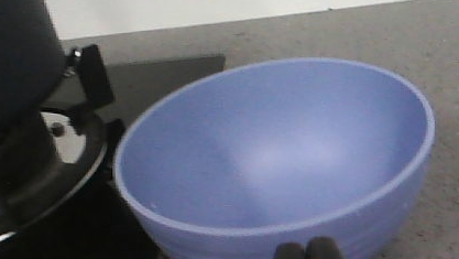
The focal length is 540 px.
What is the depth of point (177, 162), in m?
0.29
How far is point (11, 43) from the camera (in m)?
0.30
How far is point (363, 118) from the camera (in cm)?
31.0
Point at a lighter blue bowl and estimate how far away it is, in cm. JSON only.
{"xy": [263, 155], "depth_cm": 32.6}
